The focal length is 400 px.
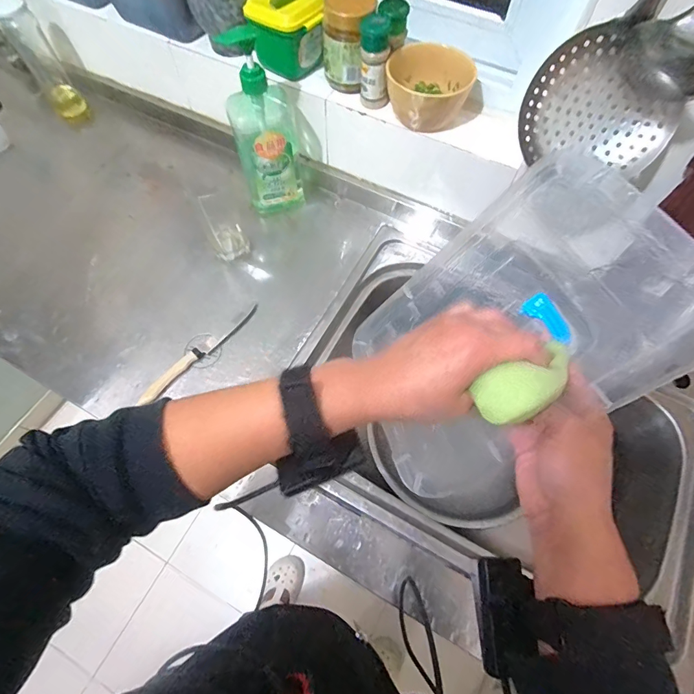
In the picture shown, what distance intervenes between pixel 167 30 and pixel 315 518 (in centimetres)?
81.8

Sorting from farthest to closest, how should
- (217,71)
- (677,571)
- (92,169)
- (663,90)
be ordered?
1. (92,169)
2. (217,71)
3. (677,571)
4. (663,90)

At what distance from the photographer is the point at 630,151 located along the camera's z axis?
16.75 inches

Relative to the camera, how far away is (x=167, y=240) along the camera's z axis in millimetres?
712

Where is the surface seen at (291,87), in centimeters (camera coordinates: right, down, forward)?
(-8.6, -40.2, 62.5)

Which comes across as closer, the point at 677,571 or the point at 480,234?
the point at 480,234

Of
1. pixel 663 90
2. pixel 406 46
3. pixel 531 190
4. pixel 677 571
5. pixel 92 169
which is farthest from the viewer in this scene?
pixel 92 169

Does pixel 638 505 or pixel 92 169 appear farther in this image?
pixel 92 169

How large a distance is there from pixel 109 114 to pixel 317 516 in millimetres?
908

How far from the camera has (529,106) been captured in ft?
1.382

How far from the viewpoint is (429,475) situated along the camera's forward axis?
361mm

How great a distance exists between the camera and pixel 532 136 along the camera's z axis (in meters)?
0.434

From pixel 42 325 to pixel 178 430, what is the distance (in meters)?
0.527

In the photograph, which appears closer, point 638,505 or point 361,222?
point 638,505

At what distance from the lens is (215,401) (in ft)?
0.889

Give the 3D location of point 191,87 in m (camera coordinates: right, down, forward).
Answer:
(-0.283, -0.473, 0.735)

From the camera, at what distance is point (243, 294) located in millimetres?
647

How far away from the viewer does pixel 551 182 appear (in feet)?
1.064

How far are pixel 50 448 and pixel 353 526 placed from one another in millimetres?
362

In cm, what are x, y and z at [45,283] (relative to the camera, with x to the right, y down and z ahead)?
(-49.9, -10.4, 66.6)

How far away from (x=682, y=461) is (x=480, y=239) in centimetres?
45.1

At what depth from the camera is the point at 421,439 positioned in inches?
14.73

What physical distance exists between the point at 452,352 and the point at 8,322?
27.77 inches
